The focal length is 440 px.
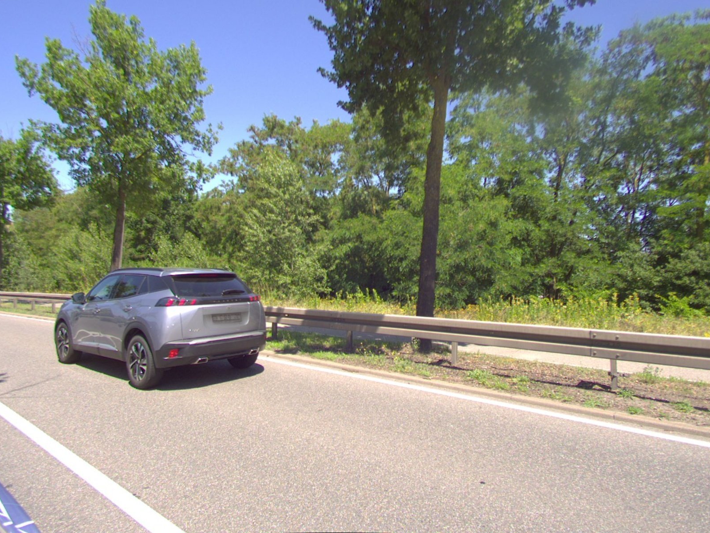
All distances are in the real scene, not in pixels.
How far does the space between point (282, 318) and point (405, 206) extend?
1540cm

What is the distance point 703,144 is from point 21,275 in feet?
142

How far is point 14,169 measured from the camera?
20933mm

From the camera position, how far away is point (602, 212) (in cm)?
1787

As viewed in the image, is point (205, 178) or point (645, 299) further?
point (645, 299)

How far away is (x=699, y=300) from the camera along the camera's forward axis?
13.8 m

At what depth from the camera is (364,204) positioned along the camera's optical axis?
25699 mm

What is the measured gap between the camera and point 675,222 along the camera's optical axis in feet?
57.9

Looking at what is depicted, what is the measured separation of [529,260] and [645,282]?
14.1 feet

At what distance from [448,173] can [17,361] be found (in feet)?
58.3

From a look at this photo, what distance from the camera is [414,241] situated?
16.9 meters

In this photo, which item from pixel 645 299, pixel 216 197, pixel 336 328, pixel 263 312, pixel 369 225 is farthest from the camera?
pixel 216 197

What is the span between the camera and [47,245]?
4943 cm

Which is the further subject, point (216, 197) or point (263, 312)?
point (216, 197)

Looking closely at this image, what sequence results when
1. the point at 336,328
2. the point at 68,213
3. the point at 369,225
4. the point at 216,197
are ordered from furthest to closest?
the point at 68,213 > the point at 216,197 > the point at 369,225 > the point at 336,328

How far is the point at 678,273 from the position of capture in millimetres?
14427

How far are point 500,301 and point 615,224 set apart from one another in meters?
7.11

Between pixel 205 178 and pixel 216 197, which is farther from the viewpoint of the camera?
pixel 216 197

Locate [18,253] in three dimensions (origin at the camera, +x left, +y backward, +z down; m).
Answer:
(28.05, -35.96, -1.01)

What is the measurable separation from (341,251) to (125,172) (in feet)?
37.6

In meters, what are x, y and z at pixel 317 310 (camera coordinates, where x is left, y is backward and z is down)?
(0.47, -5.59, 0.54)

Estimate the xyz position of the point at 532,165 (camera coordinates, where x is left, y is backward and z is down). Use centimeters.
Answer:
(-727, -1847, -404)

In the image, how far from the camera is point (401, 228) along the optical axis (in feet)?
59.5
